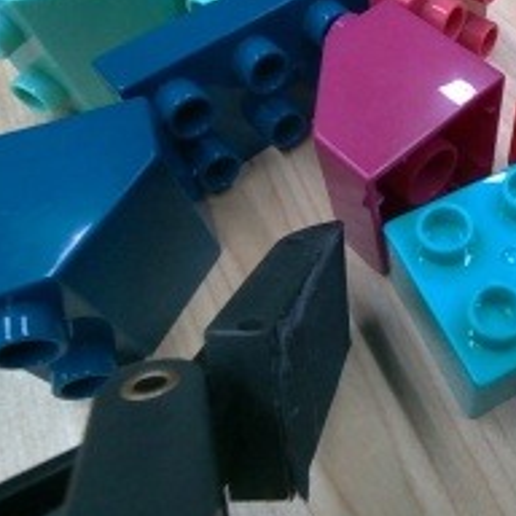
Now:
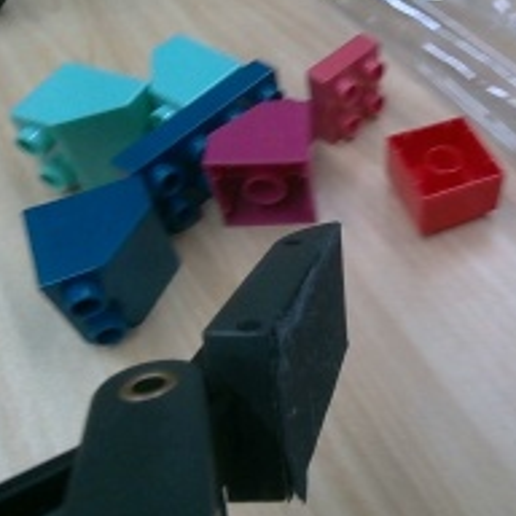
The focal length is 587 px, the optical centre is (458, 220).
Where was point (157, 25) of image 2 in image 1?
out of view
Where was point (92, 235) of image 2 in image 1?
[46, 208]
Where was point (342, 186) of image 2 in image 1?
hidden
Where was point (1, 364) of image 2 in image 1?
out of view
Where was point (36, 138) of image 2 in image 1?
out of view
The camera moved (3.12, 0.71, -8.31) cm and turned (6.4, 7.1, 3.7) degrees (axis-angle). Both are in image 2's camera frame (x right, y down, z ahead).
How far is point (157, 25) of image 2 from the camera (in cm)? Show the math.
Match in image 1: out of view, so can't triangulate
Estimated depth ≈ 26.6 cm
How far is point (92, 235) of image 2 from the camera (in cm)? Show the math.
Match in image 1: (46, 208)
Lens distortion: small
Without the rotation = (46, 208) rotated by (-6.4, -7.1, -3.7) degrees = (-75, 308)
Shift in x = -75 − 92 = -167 px
Pixels from centre = -75 − 458 = -533 px
Depth = (focal length × move right − pixels from centre × move ahead) / shift = (587 × 3.12 − (-533) × (-8.31)) / (-167) = (1831.44 − 4429.23) / (-167) = -2597.79 / (-167) = 15.6 cm
